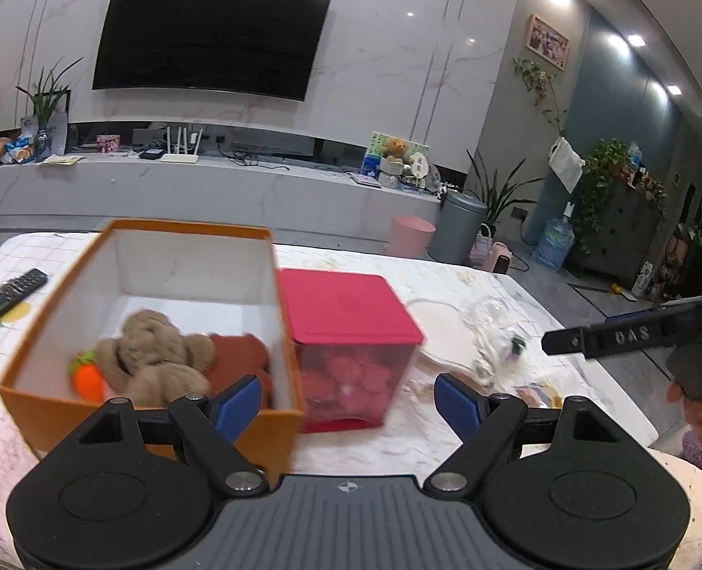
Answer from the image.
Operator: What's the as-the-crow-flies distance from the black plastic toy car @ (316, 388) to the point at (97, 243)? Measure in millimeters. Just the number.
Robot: Not in frame
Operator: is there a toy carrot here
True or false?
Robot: True
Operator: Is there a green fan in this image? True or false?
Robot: False
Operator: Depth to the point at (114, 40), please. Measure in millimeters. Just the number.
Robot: 1129
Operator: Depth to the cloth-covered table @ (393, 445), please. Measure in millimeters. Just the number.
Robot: 323
